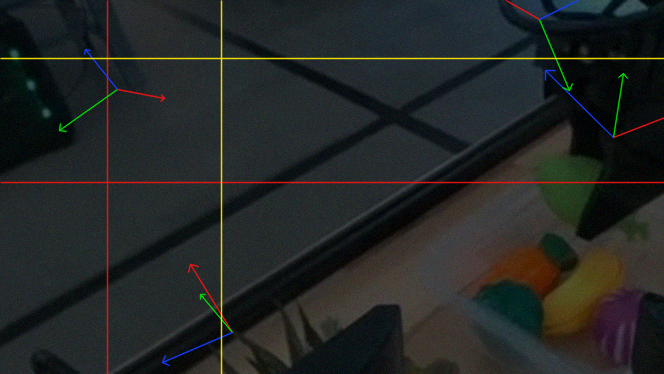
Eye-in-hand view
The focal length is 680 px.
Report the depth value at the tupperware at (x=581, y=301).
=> Depth: 0.45 meters.
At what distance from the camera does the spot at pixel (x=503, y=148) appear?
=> Looks like 0.65 meters.
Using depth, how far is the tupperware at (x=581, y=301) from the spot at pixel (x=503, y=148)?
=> About 0.24 meters, straight-line.
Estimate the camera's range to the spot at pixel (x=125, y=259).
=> Roughly 2.09 meters.
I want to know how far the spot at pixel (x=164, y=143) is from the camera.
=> That's 2.63 meters.
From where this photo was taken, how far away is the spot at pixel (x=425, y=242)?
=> Close to 0.58 meters.
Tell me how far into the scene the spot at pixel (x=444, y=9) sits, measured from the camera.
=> I'd estimate 3.18 meters.
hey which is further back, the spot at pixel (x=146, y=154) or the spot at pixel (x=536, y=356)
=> It would be the spot at pixel (x=146, y=154).
